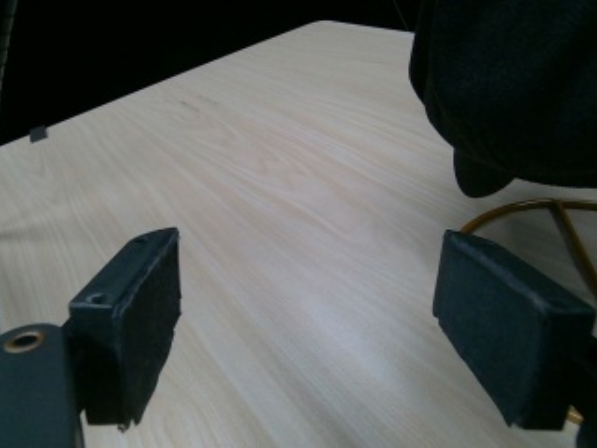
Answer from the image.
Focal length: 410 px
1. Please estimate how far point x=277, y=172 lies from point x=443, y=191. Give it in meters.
0.140m.
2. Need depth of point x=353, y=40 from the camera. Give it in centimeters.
60.3cm.
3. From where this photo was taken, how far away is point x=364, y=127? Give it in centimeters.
40.5cm.
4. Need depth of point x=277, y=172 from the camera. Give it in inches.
14.4in.
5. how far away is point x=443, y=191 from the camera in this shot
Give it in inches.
12.3in.
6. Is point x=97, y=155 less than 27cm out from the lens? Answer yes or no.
No.
